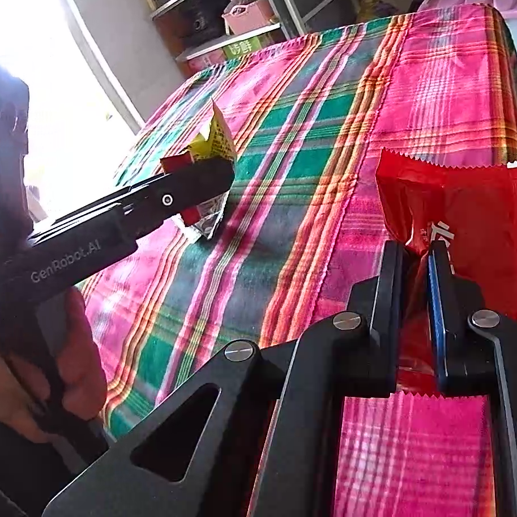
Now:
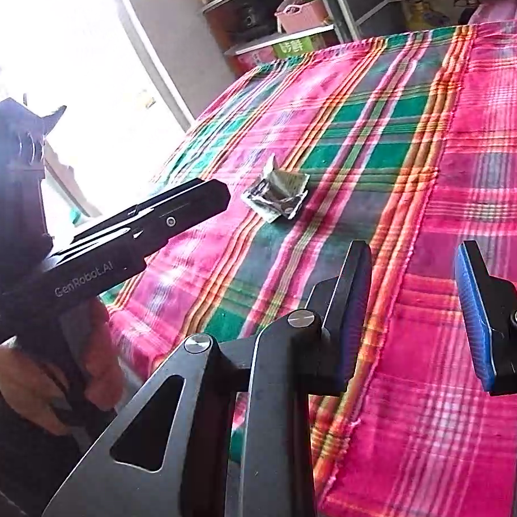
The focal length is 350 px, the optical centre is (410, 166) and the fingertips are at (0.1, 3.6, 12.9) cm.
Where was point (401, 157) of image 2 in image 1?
[322, 164]
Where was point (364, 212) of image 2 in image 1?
[282, 228]
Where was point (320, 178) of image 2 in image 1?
[243, 192]
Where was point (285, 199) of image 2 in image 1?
[206, 216]
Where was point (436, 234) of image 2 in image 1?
[352, 252]
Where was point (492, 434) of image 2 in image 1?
[415, 477]
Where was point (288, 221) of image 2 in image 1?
[209, 241]
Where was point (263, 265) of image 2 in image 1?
[188, 288]
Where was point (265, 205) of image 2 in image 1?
[190, 224]
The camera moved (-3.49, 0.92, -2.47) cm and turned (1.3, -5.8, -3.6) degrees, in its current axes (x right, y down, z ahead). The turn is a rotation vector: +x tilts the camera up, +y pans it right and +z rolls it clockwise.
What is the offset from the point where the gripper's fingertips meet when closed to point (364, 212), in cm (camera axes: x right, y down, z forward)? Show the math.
In image 1: (282, 228)
Lens distortion: too large to triangulate
Depth ≈ 26.6 cm
Right of the camera = (x − centre x) × depth / focal length = (364 − 410) × 26.6 / 350 = -3.5 cm
Down from the camera = (y − centre y) × depth / focal length = (212 − 166) × 26.6 / 350 = 3.5 cm
Offset = (right, down, depth) − fingertips = (-3.5, 3.5, 26.6) − (0.1, 3.6, 12.9) = (-3.6, -0.1, 13.7) cm
Between the fingers? no
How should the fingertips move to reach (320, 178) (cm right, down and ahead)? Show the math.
In image 1: (243, 192)
Lens distortion: too large to triangulate
Depth ≈ 31.6 cm
Right of the camera ≈ -8.3 cm
Down from the camera ≈ 1.2 cm
Offset = (right, down, depth) − fingertips = (-8.3, 1.2, 31.6) − (0.1, 3.6, 12.9) = (-8.4, -2.4, 18.7) cm
Between the fingers? no
